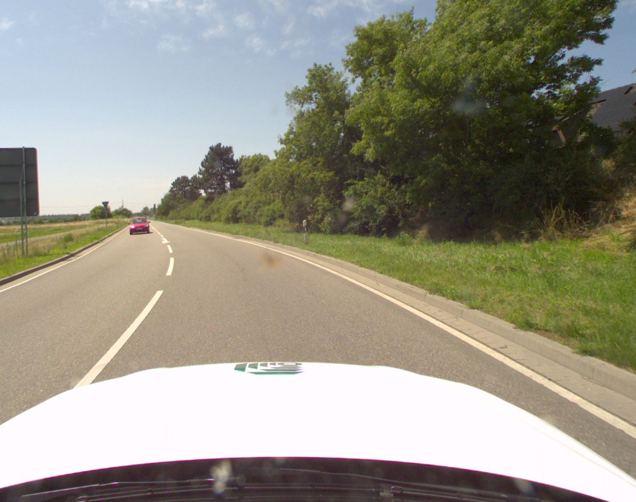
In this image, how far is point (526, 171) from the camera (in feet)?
43.9

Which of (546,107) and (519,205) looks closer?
(519,205)

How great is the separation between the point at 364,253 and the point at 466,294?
5520mm

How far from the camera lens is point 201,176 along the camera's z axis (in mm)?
66362

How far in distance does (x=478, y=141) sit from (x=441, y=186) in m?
3.95

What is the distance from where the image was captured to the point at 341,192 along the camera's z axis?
902 inches

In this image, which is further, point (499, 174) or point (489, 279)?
point (499, 174)

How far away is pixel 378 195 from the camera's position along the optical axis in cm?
1907

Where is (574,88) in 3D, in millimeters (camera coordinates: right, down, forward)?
(8349, -5354, 14488)

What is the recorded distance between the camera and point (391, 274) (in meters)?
8.66

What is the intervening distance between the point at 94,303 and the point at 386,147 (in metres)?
11.9

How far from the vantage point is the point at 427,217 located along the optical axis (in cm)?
1904

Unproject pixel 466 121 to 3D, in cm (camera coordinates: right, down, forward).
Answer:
(551, -487, 1619)

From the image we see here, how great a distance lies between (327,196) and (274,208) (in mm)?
11549

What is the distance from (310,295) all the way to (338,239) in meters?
11.1

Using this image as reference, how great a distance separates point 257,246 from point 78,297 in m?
10.0

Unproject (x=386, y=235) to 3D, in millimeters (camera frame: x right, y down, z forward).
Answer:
(2829, -739, 18634)

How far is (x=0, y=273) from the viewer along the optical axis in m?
11.0

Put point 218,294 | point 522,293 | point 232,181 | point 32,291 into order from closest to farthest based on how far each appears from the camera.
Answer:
1. point 522,293
2. point 218,294
3. point 32,291
4. point 232,181

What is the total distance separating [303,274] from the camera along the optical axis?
32.7 feet

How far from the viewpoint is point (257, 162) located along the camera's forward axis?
66372 mm

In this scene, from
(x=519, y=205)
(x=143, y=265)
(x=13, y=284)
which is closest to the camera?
(x=13, y=284)
